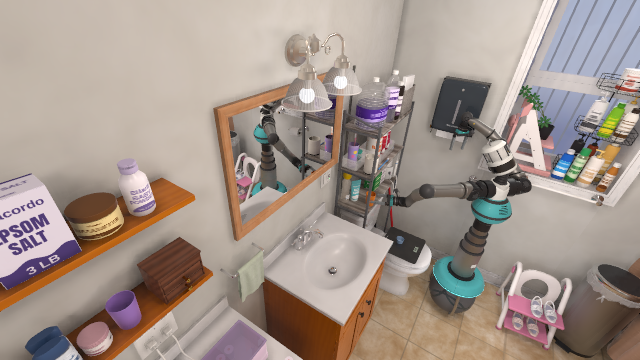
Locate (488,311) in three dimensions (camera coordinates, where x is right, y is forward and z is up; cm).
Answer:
(136.9, 234.1, -106.8)

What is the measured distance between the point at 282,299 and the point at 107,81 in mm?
1278

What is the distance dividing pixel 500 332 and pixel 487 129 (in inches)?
61.11

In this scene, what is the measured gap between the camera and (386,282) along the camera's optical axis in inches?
96.10

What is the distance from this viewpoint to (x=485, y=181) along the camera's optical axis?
174.2 centimetres

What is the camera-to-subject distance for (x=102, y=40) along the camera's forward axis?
63.3cm

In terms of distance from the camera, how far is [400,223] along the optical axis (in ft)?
9.326

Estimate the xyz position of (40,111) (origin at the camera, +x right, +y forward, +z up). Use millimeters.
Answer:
(-567, 585, 139)

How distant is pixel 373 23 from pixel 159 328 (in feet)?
6.070

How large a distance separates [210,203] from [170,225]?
160 mm

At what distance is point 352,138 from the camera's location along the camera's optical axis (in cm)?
201.7

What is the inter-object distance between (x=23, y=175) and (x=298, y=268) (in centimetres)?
117.9

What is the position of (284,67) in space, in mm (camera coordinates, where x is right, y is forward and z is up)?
(-144, 1170, 457)

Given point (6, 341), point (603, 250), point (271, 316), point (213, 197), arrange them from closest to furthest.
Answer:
1. point (6, 341)
2. point (213, 197)
3. point (271, 316)
4. point (603, 250)

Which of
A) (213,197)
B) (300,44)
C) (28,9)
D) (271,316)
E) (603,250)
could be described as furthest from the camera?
(603,250)

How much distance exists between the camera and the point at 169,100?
80.6 cm

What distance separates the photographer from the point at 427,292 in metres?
2.467

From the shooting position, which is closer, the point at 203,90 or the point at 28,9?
the point at 28,9

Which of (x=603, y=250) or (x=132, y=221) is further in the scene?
(x=603, y=250)

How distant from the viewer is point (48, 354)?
62.9 centimetres

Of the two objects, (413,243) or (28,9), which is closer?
(28,9)

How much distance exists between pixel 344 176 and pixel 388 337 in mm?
1247

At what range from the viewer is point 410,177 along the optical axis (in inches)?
100.88
